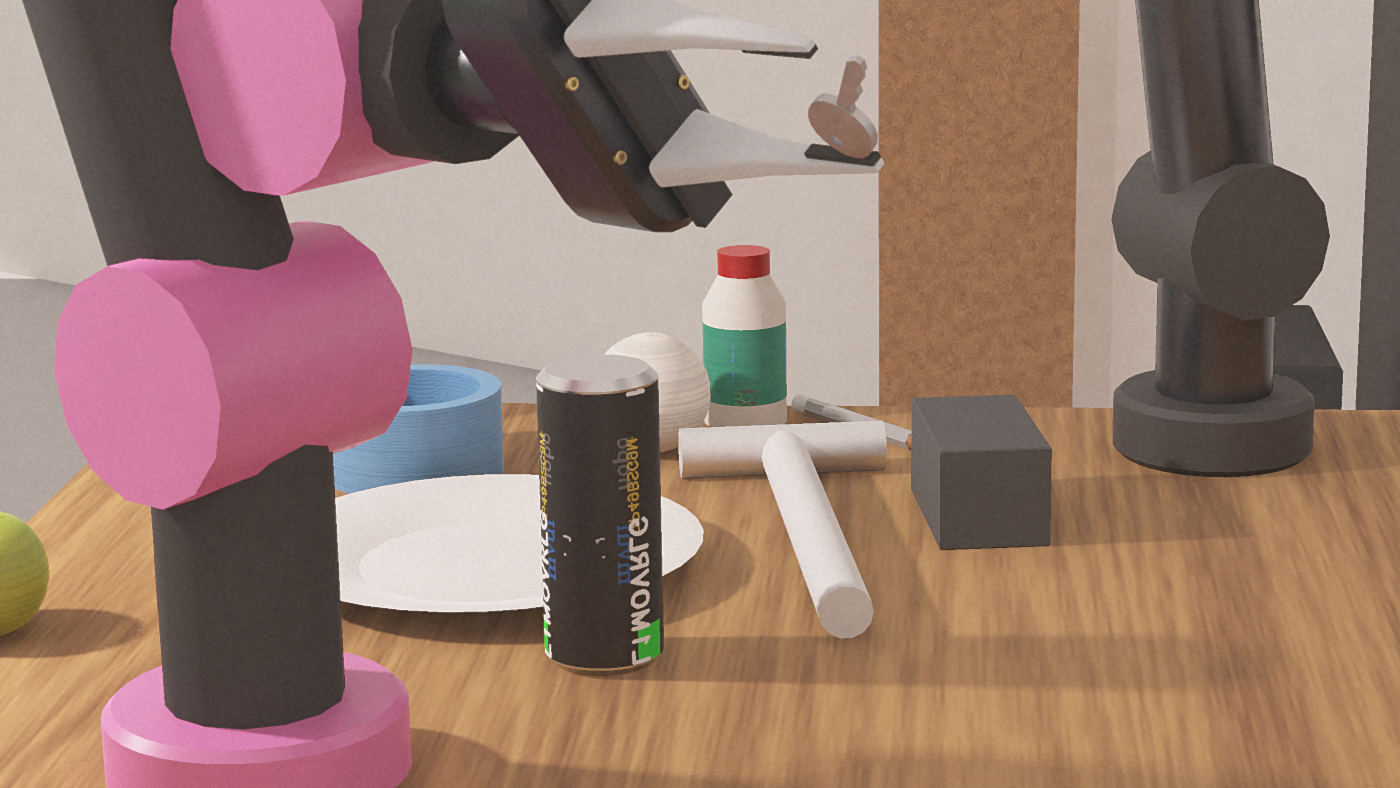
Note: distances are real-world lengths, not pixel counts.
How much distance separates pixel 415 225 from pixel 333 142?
452.3 cm

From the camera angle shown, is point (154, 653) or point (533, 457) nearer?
point (154, 653)

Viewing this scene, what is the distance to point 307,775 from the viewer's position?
109.1 cm

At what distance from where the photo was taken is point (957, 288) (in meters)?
4.434

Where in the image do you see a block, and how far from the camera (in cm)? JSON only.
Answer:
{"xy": [980, 472], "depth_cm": 140.3}

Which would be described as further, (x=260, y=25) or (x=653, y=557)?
(x=653, y=557)

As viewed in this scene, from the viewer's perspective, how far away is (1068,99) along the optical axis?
170.92 inches

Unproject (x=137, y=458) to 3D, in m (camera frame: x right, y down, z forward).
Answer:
(-0.211, 0.024, 1.074)

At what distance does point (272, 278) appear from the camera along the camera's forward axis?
107.4 centimetres

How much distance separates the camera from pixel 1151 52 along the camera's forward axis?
1.496 metres

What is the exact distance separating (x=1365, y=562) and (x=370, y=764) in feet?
1.742

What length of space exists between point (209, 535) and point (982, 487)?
0.455m

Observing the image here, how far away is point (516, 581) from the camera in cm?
136.6

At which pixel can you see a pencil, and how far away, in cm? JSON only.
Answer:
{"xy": [845, 415], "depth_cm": 162.1}

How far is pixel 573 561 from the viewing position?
4.060ft

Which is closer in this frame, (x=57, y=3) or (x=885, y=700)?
(x=57, y=3)

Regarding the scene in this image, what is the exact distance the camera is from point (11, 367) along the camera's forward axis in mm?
5497

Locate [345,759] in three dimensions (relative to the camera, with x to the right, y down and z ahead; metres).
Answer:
(-0.136, 0.140, 1.099)

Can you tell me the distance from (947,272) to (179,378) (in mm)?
3433
